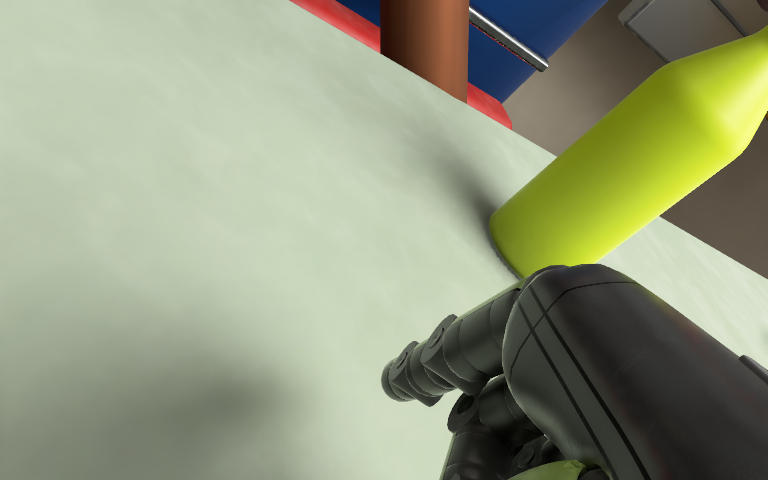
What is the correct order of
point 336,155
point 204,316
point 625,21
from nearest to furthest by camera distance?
1. point 204,316
2. point 336,155
3. point 625,21

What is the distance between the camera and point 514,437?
0.561 ft

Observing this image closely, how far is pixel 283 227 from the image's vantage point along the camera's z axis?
309 mm

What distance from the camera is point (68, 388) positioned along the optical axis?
0.637ft

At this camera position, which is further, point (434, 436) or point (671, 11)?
point (671, 11)

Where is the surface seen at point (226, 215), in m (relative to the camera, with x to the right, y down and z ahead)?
(-0.066, -0.010, 0.288)

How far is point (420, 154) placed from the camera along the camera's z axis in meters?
0.463

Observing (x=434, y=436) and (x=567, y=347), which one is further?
(x=434, y=436)

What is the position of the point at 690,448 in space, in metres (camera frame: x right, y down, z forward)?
(0.037, 0.025, 0.082)

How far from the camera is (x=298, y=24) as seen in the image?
46.5 cm

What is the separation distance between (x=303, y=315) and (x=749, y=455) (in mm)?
216

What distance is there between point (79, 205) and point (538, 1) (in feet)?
2.917

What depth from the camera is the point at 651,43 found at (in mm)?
2231

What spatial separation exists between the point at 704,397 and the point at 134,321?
0.181 meters

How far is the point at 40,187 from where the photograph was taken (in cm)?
23.2

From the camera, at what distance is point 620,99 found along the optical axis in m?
2.963

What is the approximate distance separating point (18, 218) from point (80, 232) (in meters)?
0.020

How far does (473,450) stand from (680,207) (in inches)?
143.03

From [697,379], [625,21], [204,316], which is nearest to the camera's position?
[697,379]

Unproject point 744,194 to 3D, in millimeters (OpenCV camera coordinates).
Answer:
(1710, -216, 3258)

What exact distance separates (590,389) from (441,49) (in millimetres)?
504

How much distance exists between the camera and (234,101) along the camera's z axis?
34.9 cm

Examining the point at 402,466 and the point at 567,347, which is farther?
the point at 402,466
